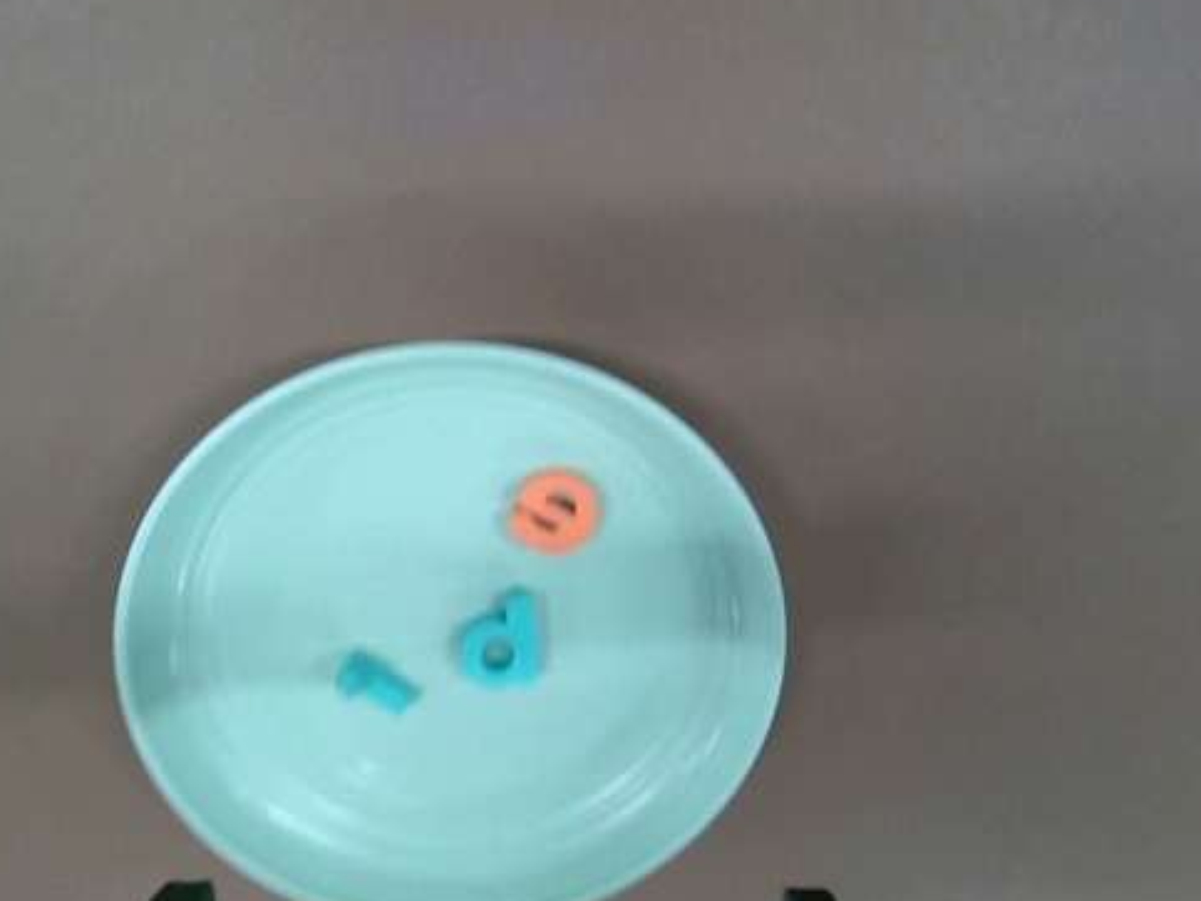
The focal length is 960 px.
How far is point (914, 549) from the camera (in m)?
0.314
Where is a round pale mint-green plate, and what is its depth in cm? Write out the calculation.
Position in the image: (331, 524)
Edge pixels: (115, 636), (785, 636)
Span in the image = 785 - 115 = 670 px
True span ≈ 19.5 cm
Depth = focal length * true span / span in the image = 960 * 19.5 / 670 = 27.9 cm
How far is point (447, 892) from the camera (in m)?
0.332
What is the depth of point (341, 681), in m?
0.296
